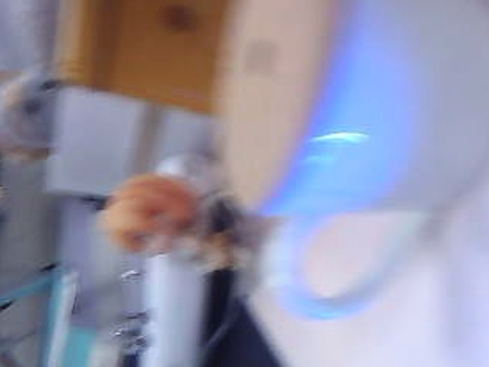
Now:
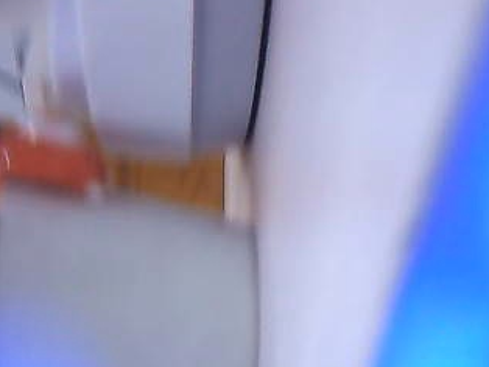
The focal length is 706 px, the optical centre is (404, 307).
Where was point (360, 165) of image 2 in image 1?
out of view
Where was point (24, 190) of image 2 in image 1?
out of view
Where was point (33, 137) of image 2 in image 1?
out of view
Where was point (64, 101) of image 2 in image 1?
out of view
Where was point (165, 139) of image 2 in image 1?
out of view
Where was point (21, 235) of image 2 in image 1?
out of view
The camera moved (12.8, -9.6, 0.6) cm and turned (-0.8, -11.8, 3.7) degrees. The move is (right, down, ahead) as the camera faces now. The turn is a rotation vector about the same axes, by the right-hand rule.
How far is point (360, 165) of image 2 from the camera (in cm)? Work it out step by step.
Match in image 1: out of view, so can't triangulate
Estimated depth ~ 10.1 cm
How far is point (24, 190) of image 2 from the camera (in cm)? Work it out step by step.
Match in image 1: out of view, so can't triangulate
Estimated depth ~ 21.0 cm
